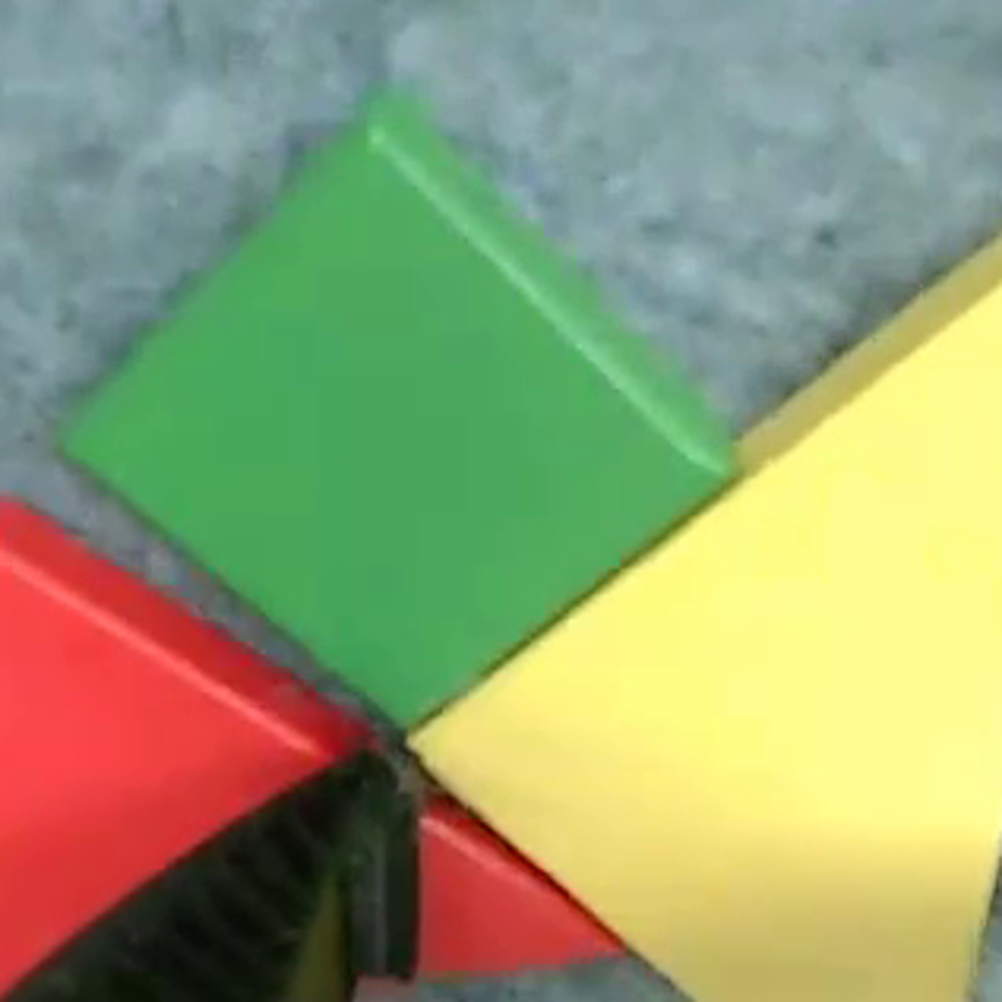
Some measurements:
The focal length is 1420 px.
From the green square at (390, 406) to the yellow triangle at (848, 709) it is 0.04 metres.
The estimated width of the green square is 0.04 metres.
